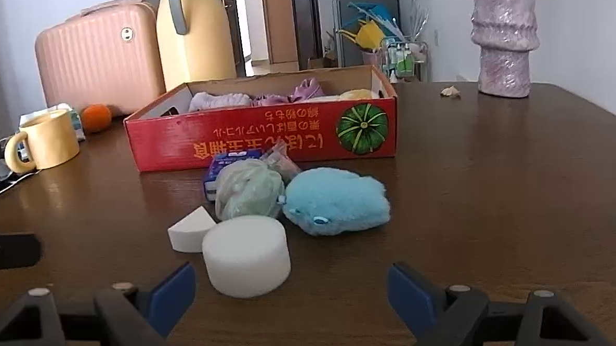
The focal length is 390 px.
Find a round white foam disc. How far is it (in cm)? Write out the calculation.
Pixel: (244, 250)
Edges: (205, 264), (287, 249)
Span in the image = sqrt((287 - 205)^2 + (264 - 249)^2) = 83 px
Actual span: about 5.6 cm
Depth = focal length * actual span / span in the image = 390 * 5.6 / 83 = 26.3 cm
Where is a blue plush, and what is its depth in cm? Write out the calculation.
Pixel: (327, 201)
Edges: (285, 202), (387, 199)
Span in the image = sqrt((387 - 285)^2 + (202 - 199)^2) = 102 px
Actual span: about 8.2 cm
Depth = focal length * actual span / span in the image = 390 * 8.2 / 102 = 31.4 cm
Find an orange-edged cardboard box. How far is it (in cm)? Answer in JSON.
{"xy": [168, 137], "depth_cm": 44.9}
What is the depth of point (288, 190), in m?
0.322
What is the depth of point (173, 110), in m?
0.577
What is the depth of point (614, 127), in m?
0.459
